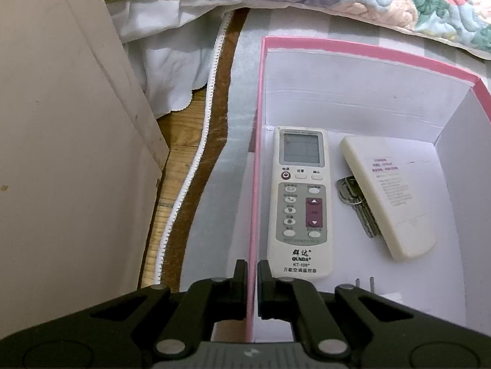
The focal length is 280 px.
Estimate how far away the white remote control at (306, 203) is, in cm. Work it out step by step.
Real size ≈ 4.9 cm
Edge pixels: (270, 201), (331, 205)
Size in the image = sqrt((331 - 270)^2 + (205 - 201)^2) = 61 px
Distance = focal length * real size / size in the image = 280 * 4.9 / 61 = 22.5 cm
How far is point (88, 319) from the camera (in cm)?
6.6
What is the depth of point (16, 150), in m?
0.085
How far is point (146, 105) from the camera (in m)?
0.208
